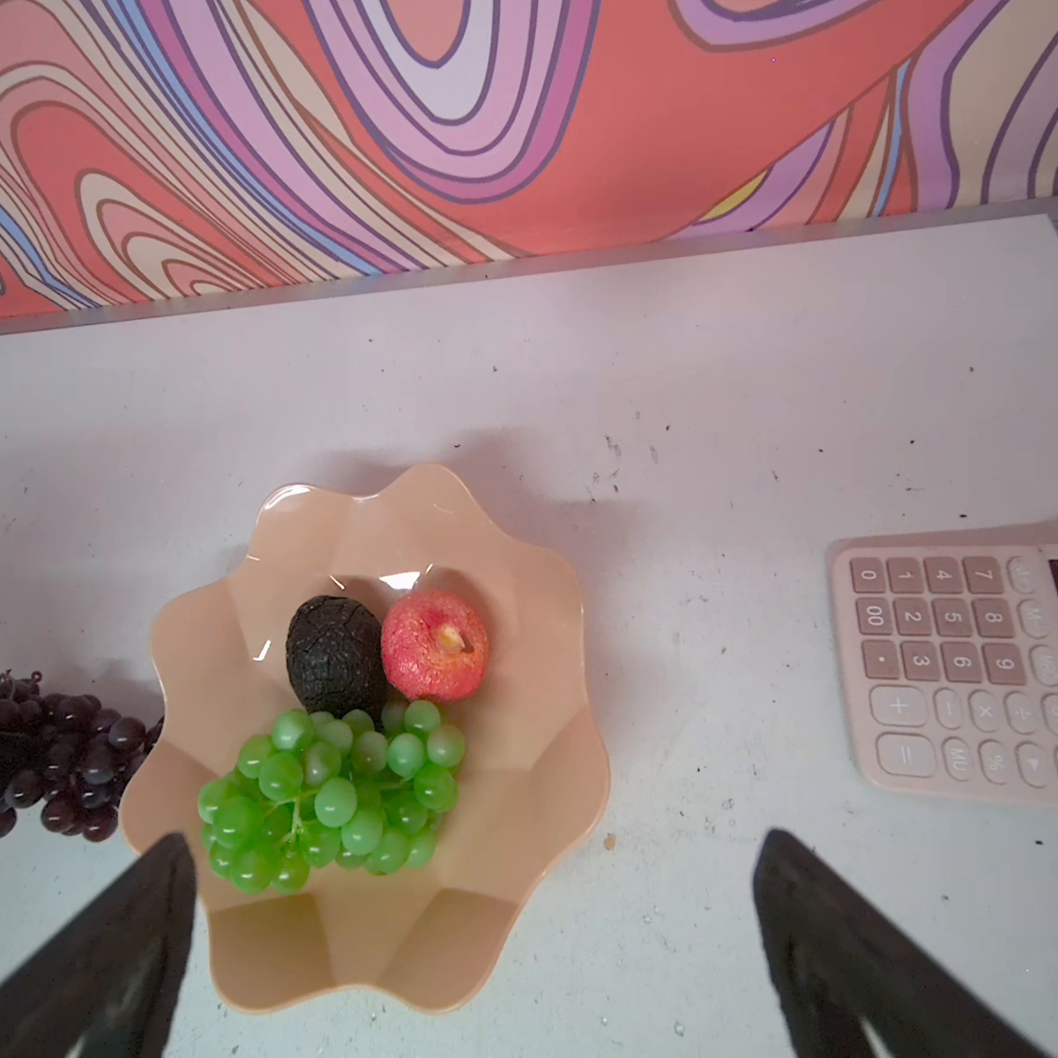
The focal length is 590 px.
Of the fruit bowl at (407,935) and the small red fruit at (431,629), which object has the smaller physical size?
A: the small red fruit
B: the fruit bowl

A

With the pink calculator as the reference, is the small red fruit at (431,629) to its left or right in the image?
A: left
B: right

A

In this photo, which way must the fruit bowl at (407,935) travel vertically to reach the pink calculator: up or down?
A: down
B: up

B

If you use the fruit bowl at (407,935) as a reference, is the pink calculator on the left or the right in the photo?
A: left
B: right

B

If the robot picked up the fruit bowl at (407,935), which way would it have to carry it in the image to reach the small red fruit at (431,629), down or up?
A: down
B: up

B

